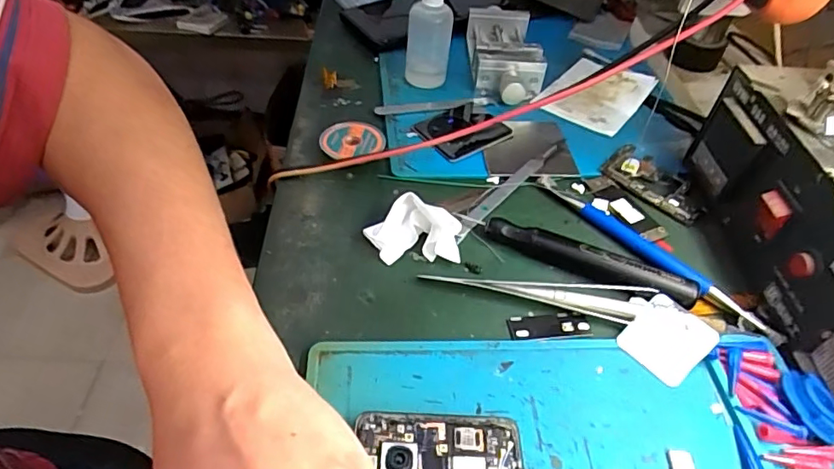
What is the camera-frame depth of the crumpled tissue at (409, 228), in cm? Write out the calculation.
Edge pixels: (362, 229), (462, 229)
Physical size across the line of sight ≈ 6.0 cm
Apparent size = 462 - 362 = 100 px
Focal length ≈ 530 px
Distance = focal length · physical size / apparent size = 530 · 6.0 / 100 = 31.8 cm
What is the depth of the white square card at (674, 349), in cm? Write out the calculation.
Edge pixels: (639, 306), (703, 358)
Physical size across the line of sight ≈ 4.4 cm
Apparent size = √((703 - 639)² + (358 - 306)²) = 82 px
Distance = focal length · physical size / apparent size = 530 · 4.4 / 82 = 28.4 cm
